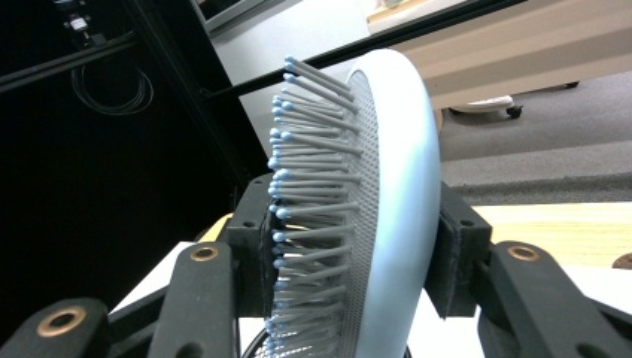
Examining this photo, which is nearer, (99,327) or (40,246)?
(99,327)

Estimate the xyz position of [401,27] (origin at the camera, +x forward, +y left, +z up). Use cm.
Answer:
(87.1, -23.3, 40.8)

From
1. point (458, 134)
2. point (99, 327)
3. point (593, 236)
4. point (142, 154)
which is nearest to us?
point (99, 327)

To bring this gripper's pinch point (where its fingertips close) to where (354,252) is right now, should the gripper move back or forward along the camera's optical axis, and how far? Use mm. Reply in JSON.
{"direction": "back", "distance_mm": 32}

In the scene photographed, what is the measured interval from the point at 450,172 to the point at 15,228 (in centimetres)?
162.6

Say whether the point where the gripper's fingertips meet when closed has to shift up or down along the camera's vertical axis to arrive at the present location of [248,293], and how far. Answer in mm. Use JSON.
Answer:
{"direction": "down", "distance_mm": 21}

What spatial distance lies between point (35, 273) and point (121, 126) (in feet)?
1.90

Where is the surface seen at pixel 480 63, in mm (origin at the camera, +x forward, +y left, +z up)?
(1127, -579, 404)

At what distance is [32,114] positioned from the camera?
105.3 cm

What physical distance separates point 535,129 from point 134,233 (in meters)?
1.78

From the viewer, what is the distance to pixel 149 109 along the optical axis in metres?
1.33

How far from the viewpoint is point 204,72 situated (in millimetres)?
1334

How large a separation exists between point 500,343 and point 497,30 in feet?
4.05

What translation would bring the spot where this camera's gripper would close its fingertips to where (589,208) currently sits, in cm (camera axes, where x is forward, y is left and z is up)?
(18.7, -24.7, -2.1)

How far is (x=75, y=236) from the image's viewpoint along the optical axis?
1141 mm

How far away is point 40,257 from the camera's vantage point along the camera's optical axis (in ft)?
3.51

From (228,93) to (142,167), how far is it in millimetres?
466

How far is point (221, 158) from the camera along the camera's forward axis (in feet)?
4.82

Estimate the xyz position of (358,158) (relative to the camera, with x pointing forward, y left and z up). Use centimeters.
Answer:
(8.4, -1.1, 0.5)

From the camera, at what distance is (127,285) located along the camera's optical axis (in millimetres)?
1272

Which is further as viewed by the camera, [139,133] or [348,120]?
[139,133]

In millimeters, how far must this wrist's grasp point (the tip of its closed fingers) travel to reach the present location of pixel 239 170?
1443

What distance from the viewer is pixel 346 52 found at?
3.127ft

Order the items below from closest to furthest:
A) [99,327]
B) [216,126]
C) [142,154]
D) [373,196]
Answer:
[99,327] → [373,196] → [142,154] → [216,126]

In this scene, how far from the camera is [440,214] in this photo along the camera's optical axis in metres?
0.09

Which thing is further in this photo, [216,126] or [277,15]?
[216,126]

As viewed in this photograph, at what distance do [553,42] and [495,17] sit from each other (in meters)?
0.20
